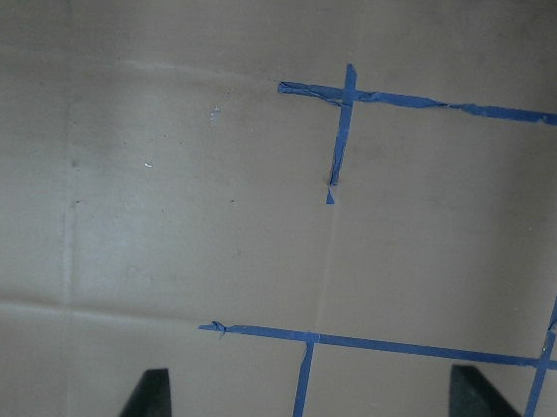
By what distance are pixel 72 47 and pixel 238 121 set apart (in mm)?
160

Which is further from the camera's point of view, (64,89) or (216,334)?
(216,334)

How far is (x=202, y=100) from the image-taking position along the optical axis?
1.366 ft

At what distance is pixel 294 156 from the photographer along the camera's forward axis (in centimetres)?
42.7

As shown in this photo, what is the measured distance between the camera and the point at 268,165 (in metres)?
0.428

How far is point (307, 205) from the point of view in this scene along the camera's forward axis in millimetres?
436

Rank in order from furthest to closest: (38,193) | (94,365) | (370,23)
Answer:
1. (94,365)
2. (38,193)
3. (370,23)

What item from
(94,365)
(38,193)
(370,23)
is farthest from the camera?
(94,365)

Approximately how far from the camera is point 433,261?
44.7 cm

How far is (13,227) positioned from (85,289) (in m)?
0.091

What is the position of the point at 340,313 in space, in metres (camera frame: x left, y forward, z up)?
(-0.062, 0.459, -0.106)

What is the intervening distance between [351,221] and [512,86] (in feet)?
0.615

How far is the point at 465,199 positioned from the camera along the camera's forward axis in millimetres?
435

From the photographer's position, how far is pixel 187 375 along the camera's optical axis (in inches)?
18.63

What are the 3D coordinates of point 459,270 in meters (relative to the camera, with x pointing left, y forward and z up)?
(-0.177, 0.449, -0.061)

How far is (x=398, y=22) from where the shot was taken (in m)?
0.403

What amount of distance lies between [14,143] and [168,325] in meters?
0.227

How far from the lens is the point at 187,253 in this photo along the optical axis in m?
0.446

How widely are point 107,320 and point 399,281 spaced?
0.967 feet

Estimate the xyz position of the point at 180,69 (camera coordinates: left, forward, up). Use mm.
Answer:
(88, 411, 124)

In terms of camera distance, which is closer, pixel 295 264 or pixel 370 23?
pixel 370 23

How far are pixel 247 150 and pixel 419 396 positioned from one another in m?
0.310
